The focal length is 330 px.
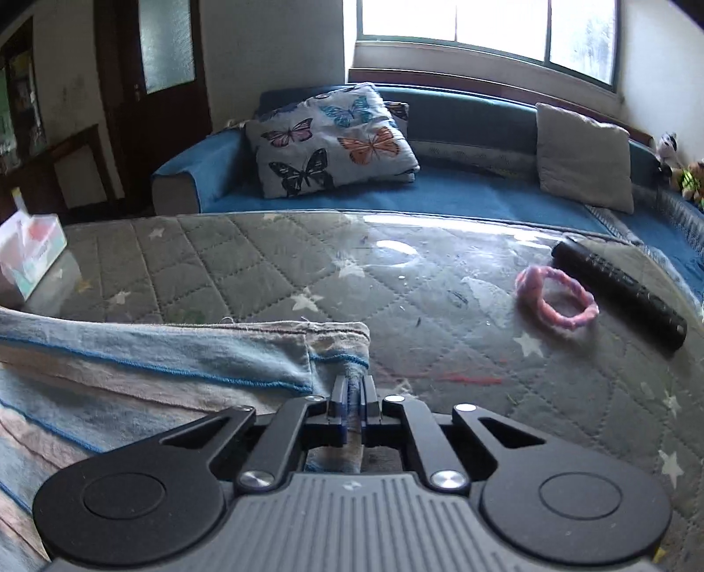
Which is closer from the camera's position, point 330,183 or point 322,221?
point 322,221

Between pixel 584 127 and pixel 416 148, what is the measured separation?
0.897m

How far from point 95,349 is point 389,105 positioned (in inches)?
59.05

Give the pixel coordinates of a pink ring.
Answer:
(557, 297)

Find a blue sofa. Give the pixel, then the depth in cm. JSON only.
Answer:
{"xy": [440, 194], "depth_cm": 118.6}

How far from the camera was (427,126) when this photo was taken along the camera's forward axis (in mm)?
1369

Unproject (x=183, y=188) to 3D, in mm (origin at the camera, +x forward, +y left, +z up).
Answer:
(963, 582, 397)

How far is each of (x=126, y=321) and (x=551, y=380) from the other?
317 millimetres

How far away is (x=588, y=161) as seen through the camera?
47.19 inches

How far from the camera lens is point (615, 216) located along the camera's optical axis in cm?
117.5

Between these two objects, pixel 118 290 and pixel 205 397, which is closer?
pixel 205 397

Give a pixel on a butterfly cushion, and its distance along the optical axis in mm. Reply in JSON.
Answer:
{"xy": [330, 141], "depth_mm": 1154}

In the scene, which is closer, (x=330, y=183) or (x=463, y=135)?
(x=330, y=183)

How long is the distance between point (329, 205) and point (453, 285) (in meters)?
0.910

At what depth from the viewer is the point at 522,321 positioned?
21.6 cm

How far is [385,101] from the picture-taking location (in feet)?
4.278

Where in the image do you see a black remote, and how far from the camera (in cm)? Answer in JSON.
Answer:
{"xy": [621, 293], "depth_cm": 22.1}

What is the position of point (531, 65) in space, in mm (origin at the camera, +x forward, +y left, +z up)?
(1587, -1262, 1689)

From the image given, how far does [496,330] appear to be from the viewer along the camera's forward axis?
0.211 metres

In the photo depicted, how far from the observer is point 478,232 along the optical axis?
307mm

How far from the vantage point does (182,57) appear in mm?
1510
